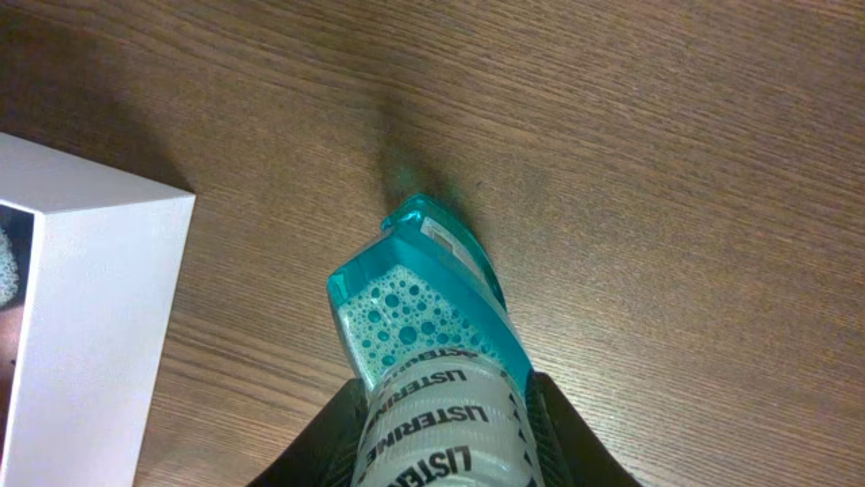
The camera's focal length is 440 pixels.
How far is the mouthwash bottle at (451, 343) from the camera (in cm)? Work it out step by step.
Physical size ~ 4.0 cm
Edge pixels: (349, 357), (516, 335)
Size in the image = sqrt((516 - 349)**2 + (357 - 335)**2) = 168 px
Distance from the camera = focal length * physical size / size in the image = 440 * 4.0 / 168 = 10.5 cm
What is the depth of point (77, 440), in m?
0.19
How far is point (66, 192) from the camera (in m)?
0.16
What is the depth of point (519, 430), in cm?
7.4
